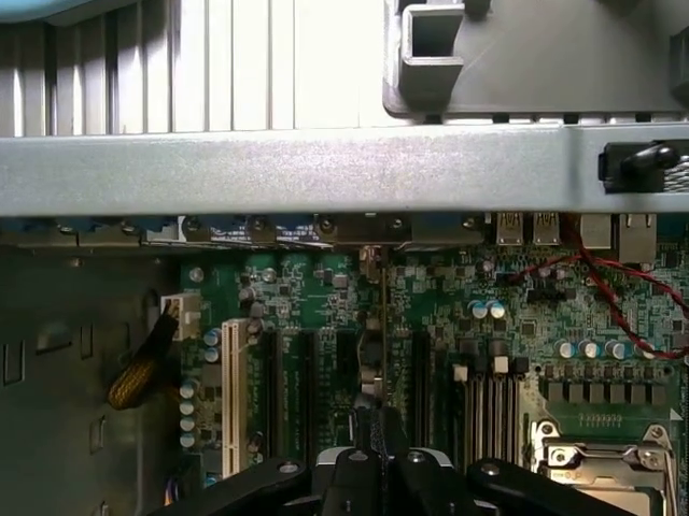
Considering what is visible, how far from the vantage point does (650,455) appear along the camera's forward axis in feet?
0.71

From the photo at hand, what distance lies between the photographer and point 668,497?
0.714 ft

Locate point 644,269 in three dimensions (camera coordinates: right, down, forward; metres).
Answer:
(0.153, 0.003, 0.213)

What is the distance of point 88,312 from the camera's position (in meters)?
0.18

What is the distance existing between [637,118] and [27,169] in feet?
0.94

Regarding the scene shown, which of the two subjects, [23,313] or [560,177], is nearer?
[560,177]

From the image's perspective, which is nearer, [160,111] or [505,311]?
[505,311]

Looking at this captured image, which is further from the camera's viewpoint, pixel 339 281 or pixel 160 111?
pixel 160 111

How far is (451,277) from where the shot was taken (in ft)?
0.75

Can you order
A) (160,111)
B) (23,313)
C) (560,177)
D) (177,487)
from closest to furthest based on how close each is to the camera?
(560,177), (23,313), (177,487), (160,111)

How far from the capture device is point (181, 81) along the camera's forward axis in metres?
0.26

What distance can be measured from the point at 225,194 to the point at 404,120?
0.612 feet

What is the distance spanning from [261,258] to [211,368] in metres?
0.07

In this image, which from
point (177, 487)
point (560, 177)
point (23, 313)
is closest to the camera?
point (560, 177)

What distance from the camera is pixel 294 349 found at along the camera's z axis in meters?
0.24

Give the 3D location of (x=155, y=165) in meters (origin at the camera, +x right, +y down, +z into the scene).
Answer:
(-0.038, -0.020, 0.085)

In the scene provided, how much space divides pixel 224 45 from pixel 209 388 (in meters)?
0.20

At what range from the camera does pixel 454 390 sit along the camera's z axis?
0.23 metres

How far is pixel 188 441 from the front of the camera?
0.764 ft

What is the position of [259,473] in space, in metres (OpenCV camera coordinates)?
(-0.019, 0.049, 0.098)

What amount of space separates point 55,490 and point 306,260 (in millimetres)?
147

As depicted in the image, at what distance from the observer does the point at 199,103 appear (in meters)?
0.26

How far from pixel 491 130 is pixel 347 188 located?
0.03 metres
